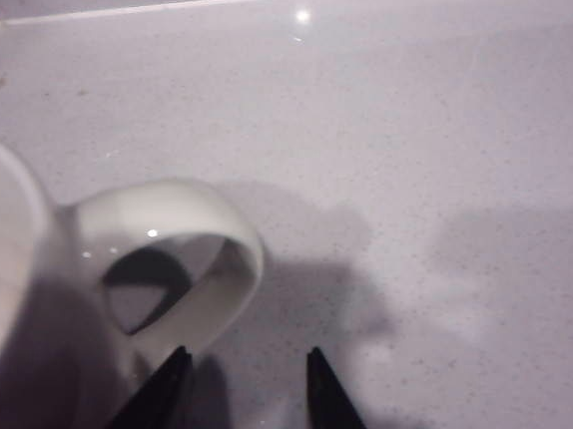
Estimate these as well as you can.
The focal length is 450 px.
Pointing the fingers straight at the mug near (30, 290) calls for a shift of 33 millimetres left and 30 millimetres up.
